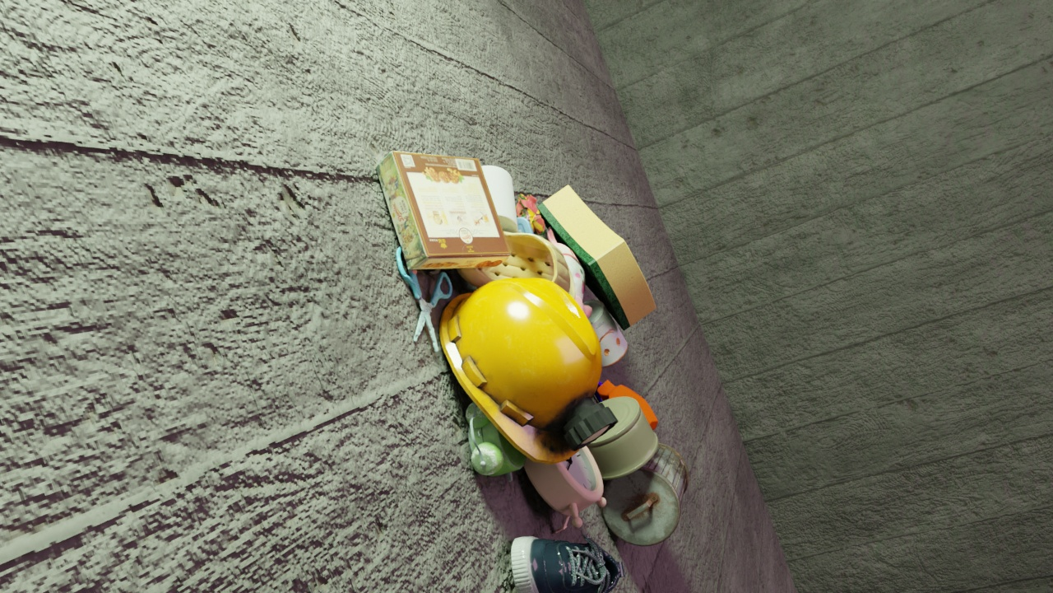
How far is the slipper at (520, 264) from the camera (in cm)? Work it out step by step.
Opposite edges: (457, 271), (571, 277)
True span across the view: about 16.3 cm
Apparent span = sqrt((571 - 457)^2 + (277 - 271)^2) = 114 px
Focal length: about 750 px
Depth = focal length * true span / apparent span = 750 * 16.3 / 114 = 107.2 cm
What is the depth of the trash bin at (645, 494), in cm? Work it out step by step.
Opposite edges: (660, 443), (660, 543)
True span across the view: about 17.4 cm
Apparent span = 543 - 443 = 100 px
Depth = focal length * true span / apparent span = 750 * 17.4 / 100 = 130.5 cm
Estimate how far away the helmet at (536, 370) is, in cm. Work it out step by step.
Opposite edges: (489, 282), (564, 461)
True span across the view: about 24.2 cm
Apparent span = sqrt((564 - 489)^2 + (461 - 282)^2) = 194 px
Depth = focal length * true span / apparent span = 750 * 24.2 / 194 = 93.6 cm
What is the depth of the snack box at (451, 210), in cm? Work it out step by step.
Opposite edges: (380, 162), (506, 257)
True span across the view: about 19.9 cm
Apparent span = sqrt((506 - 380)^2 + (257 - 162)^2) = 158 px
Depth = focal length * true span / apparent span = 750 * 19.9 / 158 = 94.5 cm
